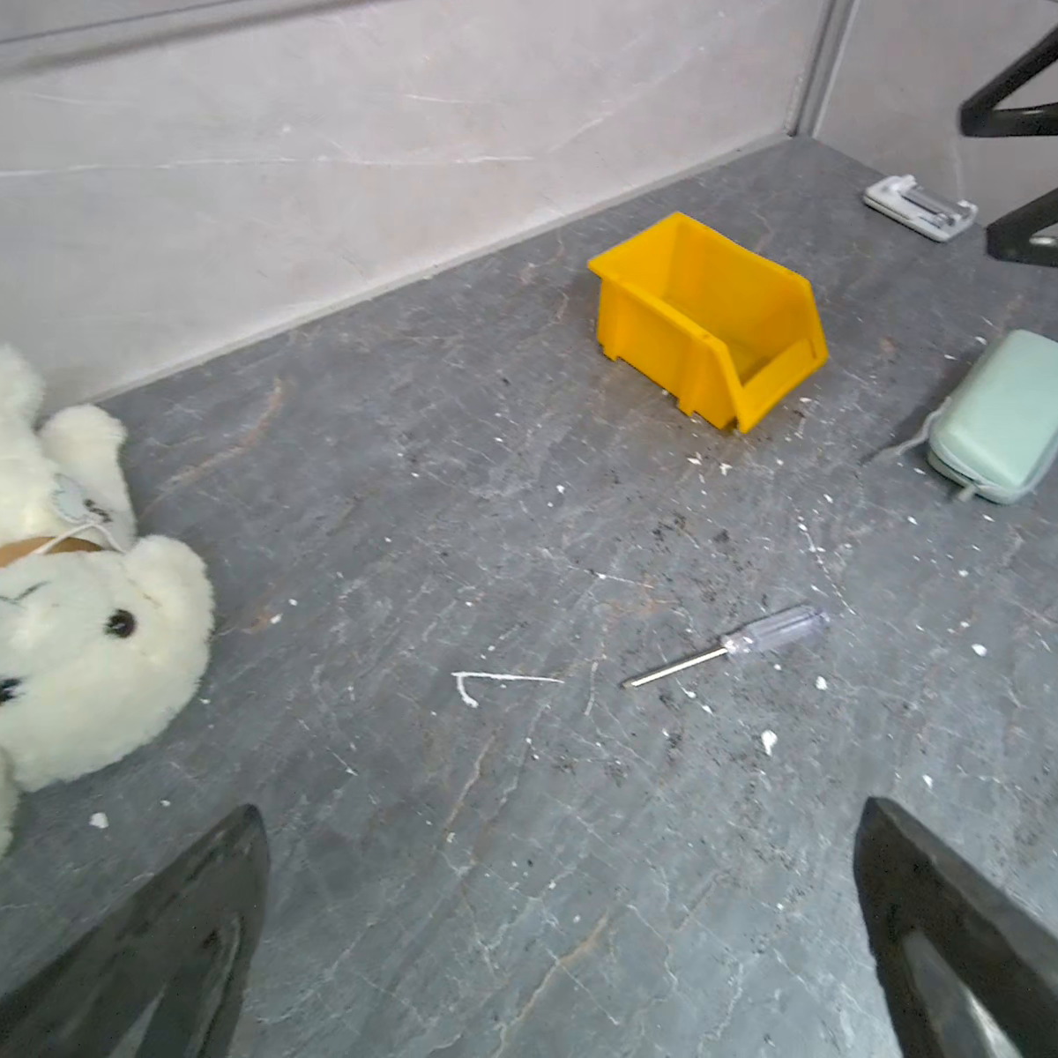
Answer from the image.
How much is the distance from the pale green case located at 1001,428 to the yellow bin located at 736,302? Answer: Roughly 0.226 m.
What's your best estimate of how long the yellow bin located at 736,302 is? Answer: Roughly 0.191 m.
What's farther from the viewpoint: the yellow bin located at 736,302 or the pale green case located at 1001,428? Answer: The yellow bin.
